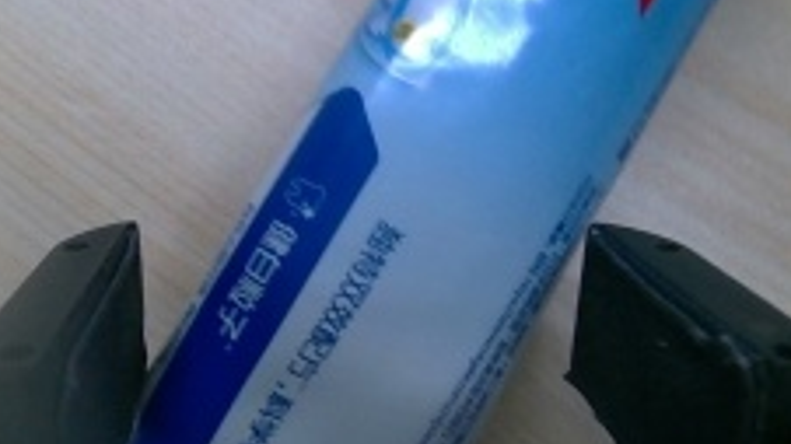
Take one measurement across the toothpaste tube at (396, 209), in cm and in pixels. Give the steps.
Actual span ≈ 3.8 cm
Edges: (292, 152), (547, 291)
Span in the image = √((547 − 292)² + (291 − 152)²) = 290 px
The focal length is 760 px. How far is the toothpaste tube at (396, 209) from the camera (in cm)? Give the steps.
Depth = focal length × actual span / span in the image = 760 × 3.8 / 290 = 10.0 cm
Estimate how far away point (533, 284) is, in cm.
9.9
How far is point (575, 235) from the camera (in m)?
0.096
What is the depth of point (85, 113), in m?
0.126
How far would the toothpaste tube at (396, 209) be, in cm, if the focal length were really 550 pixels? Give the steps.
Depth = focal length × actual span / span in the image = 550 × 3.8 / 290 = 7.2 cm
